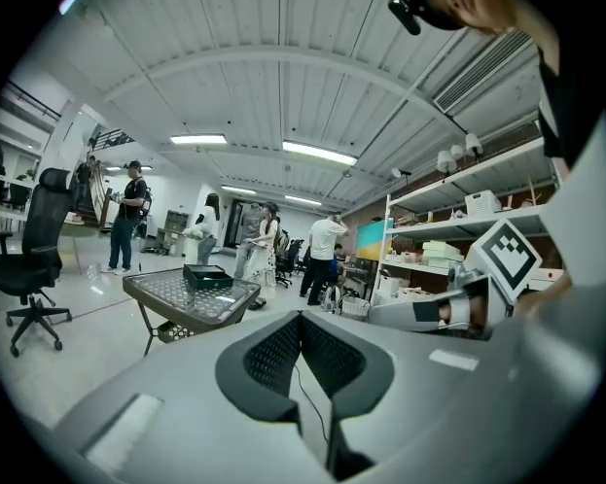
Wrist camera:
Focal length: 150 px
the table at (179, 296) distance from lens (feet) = 2
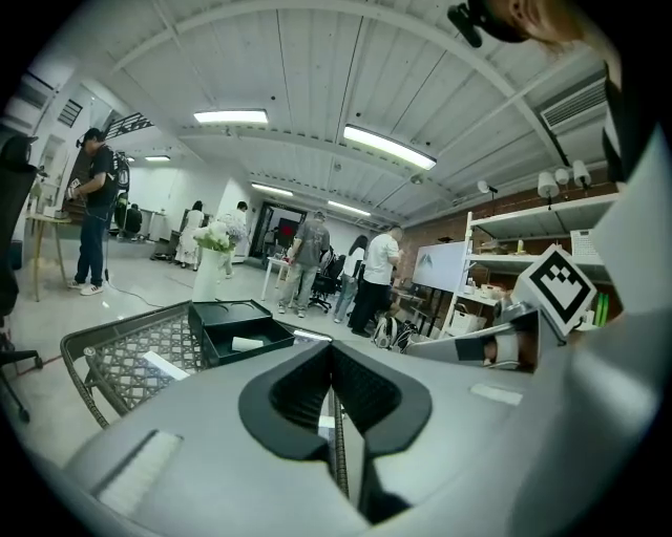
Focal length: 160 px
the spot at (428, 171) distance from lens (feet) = 7
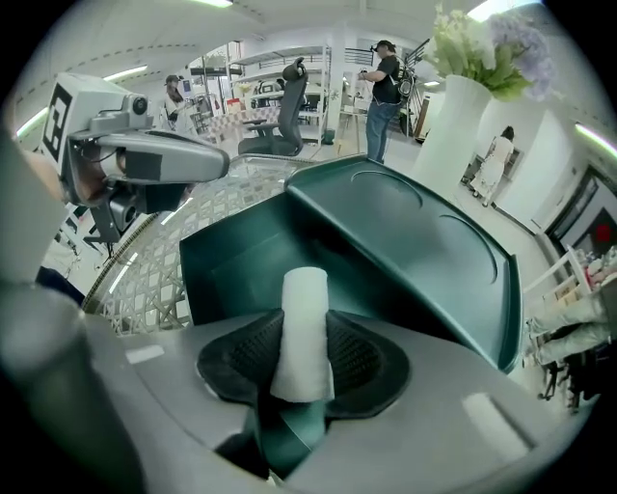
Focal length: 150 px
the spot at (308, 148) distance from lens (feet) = 8
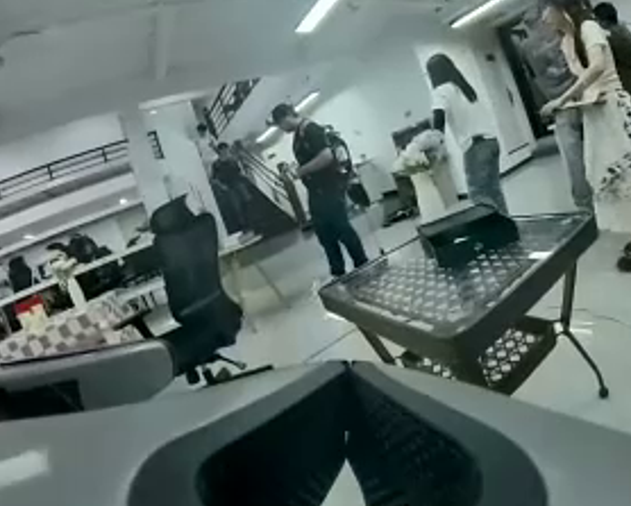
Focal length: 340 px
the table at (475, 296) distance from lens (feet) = 2
